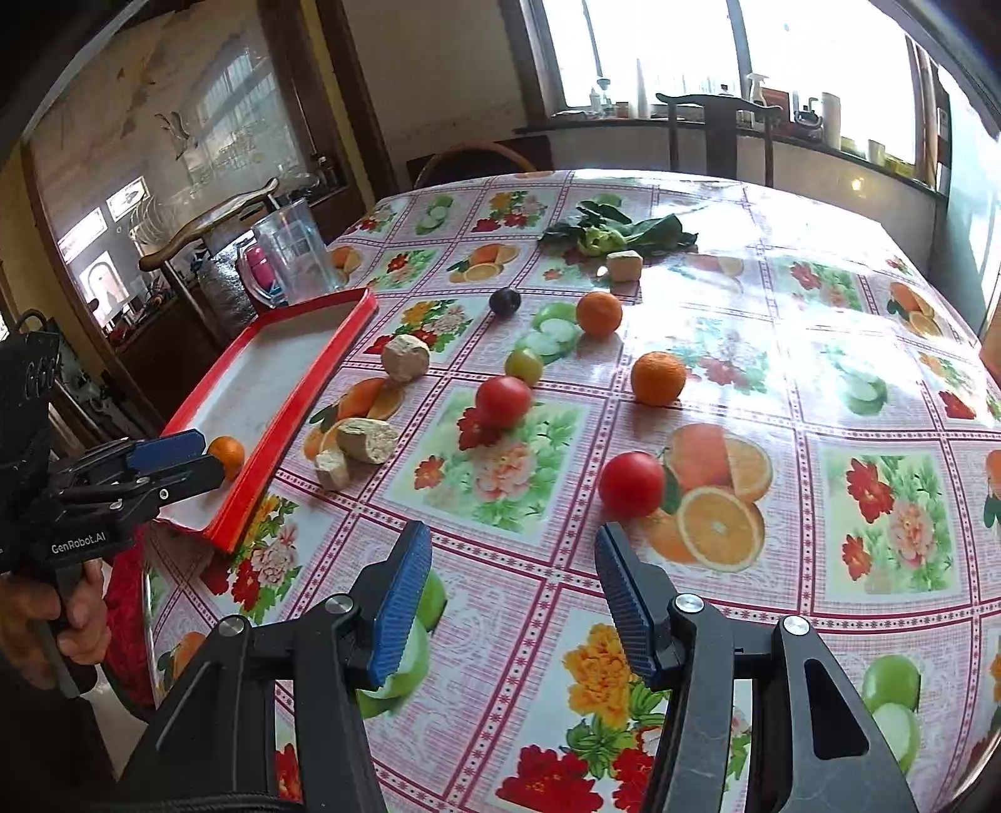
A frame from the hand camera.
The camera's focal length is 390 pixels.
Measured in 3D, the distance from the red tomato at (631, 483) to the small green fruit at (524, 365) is 4.5 in.
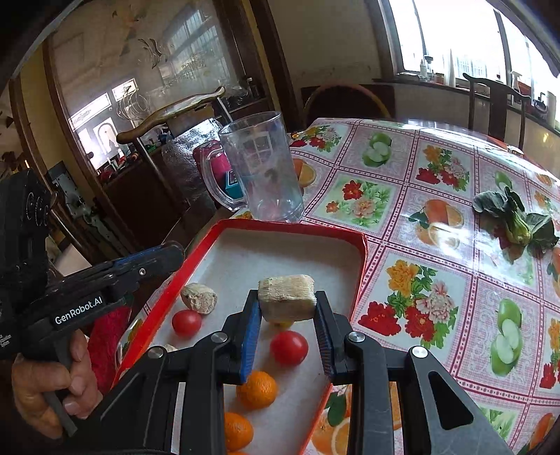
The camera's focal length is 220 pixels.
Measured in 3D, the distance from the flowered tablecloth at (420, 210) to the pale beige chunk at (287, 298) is 9.8 in.
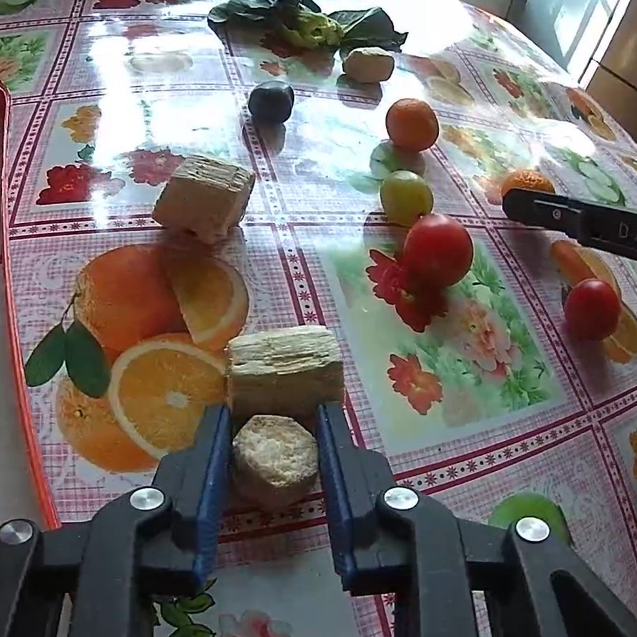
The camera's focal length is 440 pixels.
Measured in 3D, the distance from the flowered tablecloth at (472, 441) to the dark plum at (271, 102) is 7.8 in.
